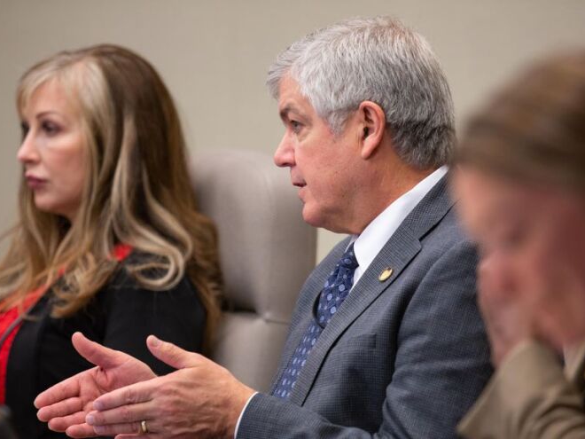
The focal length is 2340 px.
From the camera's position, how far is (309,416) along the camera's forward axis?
9.98ft

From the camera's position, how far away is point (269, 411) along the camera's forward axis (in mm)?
3049

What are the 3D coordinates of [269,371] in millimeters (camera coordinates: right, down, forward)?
(-45, 293, 4540)

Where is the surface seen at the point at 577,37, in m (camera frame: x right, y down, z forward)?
(0.58, -0.37, 4.75)

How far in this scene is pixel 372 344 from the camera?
3.15 meters

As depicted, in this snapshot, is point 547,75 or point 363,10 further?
point 363,10

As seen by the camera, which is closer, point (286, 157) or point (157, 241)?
point (286, 157)

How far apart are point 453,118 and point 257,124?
7.50 ft

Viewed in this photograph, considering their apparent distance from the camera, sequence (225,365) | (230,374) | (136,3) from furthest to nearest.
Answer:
(136,3), (225,365), (230,374)

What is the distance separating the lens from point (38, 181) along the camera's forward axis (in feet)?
16.0

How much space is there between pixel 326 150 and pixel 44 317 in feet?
3.88

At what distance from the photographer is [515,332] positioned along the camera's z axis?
6.94 feet

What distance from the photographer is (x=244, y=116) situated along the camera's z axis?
5.88 metres

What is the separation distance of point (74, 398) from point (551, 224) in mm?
1660

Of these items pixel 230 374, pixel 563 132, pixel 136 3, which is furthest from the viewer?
pixel 136 3

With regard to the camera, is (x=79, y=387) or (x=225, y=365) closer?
(x=79, y=387)

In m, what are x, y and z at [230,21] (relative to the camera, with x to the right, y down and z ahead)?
(-0.15, -0.50, 5.89)

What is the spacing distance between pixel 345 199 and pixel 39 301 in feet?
4.22

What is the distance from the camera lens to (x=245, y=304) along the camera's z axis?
4.70m

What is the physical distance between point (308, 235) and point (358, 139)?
119 cm

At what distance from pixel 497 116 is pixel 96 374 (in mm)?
1603

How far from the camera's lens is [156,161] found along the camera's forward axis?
478 centimetres

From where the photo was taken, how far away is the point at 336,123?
11.4 ft
